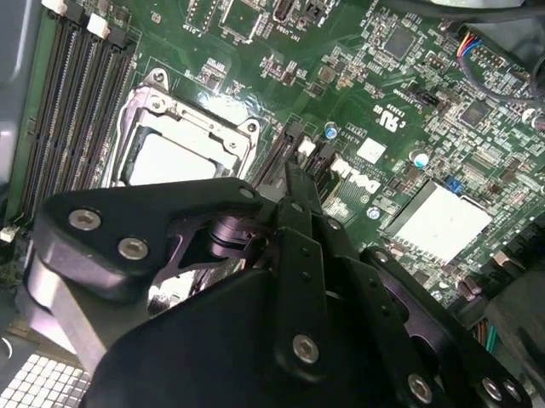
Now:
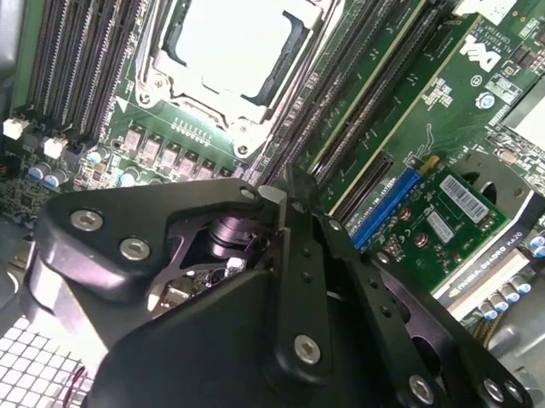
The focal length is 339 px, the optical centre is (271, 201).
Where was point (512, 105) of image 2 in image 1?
[395, 215]
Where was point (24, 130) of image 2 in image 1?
[16, 234]
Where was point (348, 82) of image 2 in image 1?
hidden
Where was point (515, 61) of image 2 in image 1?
[392, 187]
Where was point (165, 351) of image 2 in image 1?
on the gripper
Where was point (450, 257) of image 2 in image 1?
hidden
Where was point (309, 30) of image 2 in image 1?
[230, 168]
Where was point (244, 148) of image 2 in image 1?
hidden
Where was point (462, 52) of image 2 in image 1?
[351, 180]
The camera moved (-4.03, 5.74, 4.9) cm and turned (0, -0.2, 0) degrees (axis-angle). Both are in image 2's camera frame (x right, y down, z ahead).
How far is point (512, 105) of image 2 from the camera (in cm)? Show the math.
Match in image 1: (395, 215)
Lens distortion: small
Without the rotation = (395, 215) rotated by (0, 0.2, 0) degrees = (396, 215)
Shift in x = 396 − 512 = -116 px
Pixels from centre = 396 − 271 = 125 px
Depth = (focal length × move right − pixels from centre × move ahead) / shift = (339 × (-4.03) − 125 × 4.9) / (-116) = (-1366.17 − 612.5) / (-116) = -1978.67 / (-116) = 17.1 cm
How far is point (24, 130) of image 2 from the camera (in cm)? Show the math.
Match in image 1: (16, 234)
Lens distortion: small
Without the rotation = (16, 234) rotated by (0, 0.2, 0) degrees = (18, 234)
Shift in y = 234 − 130 = 104 px
Pixels from centre = 234 − 201 = 33 px
Depth = (focal length × move down − pixels from centre × move ahead) / shift = (339 × 5.74 − 33 × 4.9) / 104 = (1945.86 − 161.7) / 104 = 1784.16 / 104 = 17.2 cm
